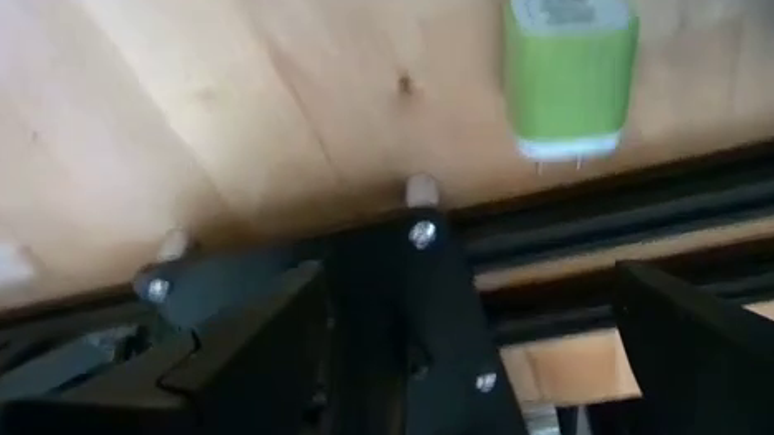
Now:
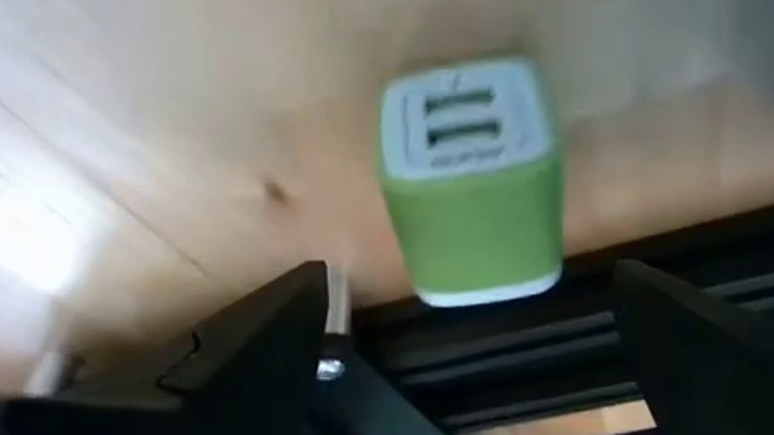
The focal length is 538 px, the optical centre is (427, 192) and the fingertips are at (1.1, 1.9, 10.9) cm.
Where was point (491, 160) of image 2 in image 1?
[588, 25]
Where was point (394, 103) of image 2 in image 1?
[519, 3]
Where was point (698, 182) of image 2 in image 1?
[719, 111]
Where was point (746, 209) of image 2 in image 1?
[755, 140]
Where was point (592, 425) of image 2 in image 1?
[607, 371]
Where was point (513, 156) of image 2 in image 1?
[603, 24]
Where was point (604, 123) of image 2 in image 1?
[654, 44]
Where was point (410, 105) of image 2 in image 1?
[532, 2]
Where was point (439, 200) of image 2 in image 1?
[551, 51]
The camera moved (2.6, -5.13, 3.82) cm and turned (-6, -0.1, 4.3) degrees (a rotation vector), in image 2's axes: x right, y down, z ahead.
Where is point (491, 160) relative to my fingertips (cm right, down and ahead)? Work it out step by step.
Match in image 1: (588, 25)
Lens distortion: small
Corrected for the turn = (588, 25) rotated by (6, 0.1, -4.3) degrees = (580, -52)
Parallax in y = -52 - 160 = -212 px
Pixels from centre = -52 - 192 = -244 px
Depth = (focal length × move down - pixels from centre × move ahead) / parallax = (538 × (-5.13) - (-244) × 3.82) / (-212) = (-2759.94 - (-932.08)) / (-212) = -1827.86 / (-212) = 8.6 cm
Right of the camera = (x - centre x) × depth / focal length = (491 - 427) × 8.6 / 538 = 1.0 cm
Down from the camera = (y - centre y) × depth / focal length = (160 - 192) × 8.6 / 538 = -0.5 cm
Offset = (right, down, depth) - fingertips = (1.0, -0.5, 8.6) - (1.1, 1.9, 10.9) = (-0.1, -2.4, -2.3) cm
Between the fingers? no
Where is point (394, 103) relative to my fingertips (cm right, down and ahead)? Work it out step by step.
Match in image 1: (519, 3)
Lens distortion: small
Corrected for the turn = (519, 3) rotated by (6, 0.1, -4.3) degrees = (507, -70)
Parallax in y = -70 - 103 = -173 px
Pixels from centre = -70 - 192 = -262 px
Depth = (focal length × move down - pixels from centre × move ahead) / parallax = (538 × (-5.13) - (-262) × 3.82) / (-173) = (-2759.94 - (-1000.84)) / (-173) = -1759.1 / (-173) = 10.2 cm
Right of the camera = (x - centre x) × depth / focal length = (394 - 427) × 10.2 / 538 = -0.6 cm
Down from the camera = (y - centre y) × depth / focal length = (103 - 192) × 10.2 / 538 = -1.7 cm
Offset = (right, down, depth) - fingertips = (-0.6, -1.7, 10.2) - (1.1, 1.9, 10.9) = (-1.7, -3.6, -0.7) cm
Between the fingers? no
